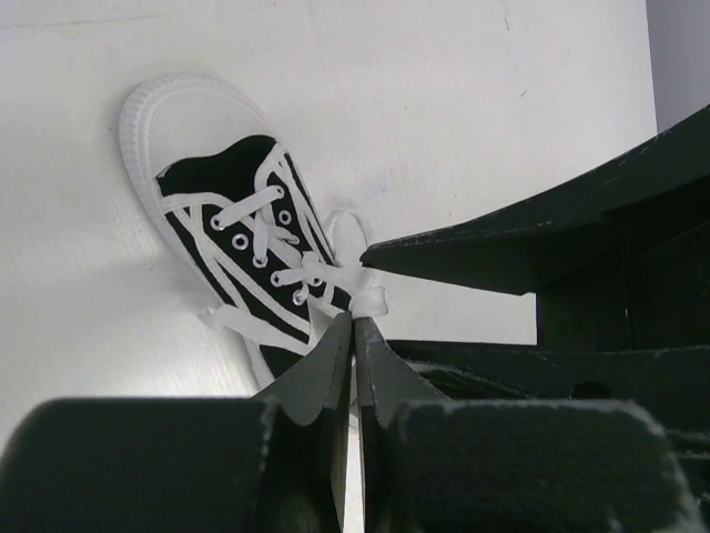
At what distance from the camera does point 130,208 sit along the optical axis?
25.8cm

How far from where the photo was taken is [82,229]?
0.804ft

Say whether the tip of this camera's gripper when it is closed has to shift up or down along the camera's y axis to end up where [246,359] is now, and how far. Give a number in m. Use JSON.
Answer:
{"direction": "down", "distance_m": 0.043}

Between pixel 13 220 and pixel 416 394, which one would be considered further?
pixel 13 220

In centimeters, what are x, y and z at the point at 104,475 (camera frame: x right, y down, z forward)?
(-1.8, 1.4, 3.0)

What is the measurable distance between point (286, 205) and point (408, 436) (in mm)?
242

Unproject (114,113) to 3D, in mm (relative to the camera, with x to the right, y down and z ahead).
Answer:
(-141, -92, 249)

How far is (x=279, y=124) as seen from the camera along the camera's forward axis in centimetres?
30.4

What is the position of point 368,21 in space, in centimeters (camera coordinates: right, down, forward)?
(0.8, -19.6, 33.6)

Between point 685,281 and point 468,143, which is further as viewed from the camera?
point 468,143

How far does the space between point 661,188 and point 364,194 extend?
9.70 inches

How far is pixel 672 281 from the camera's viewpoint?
115 mm

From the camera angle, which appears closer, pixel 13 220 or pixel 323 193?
pixel 13 220

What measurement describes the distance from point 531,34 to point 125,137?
0.406m

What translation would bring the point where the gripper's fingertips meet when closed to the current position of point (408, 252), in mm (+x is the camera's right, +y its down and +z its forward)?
(21, -25, 14)

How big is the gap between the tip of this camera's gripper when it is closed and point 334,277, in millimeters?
109

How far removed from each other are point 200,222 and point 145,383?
11.3cm

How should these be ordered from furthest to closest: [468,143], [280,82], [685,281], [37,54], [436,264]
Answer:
1. [468,143]
2. [280,82]
3. [37,54]
4. [436,264]
5. [685,281]

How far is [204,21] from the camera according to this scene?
0.271 m

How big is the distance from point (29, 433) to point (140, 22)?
0.951 ft

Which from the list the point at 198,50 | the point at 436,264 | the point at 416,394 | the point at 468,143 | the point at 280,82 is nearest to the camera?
the point at 416,394

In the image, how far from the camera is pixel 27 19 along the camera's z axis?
0.736ft

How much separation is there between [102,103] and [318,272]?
0.156 meters

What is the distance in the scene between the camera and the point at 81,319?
0.815 feet

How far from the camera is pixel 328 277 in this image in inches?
10.01

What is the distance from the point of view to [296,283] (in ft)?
0.796

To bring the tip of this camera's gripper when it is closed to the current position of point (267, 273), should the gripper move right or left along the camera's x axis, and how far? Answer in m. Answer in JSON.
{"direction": "left", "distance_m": 0.048}
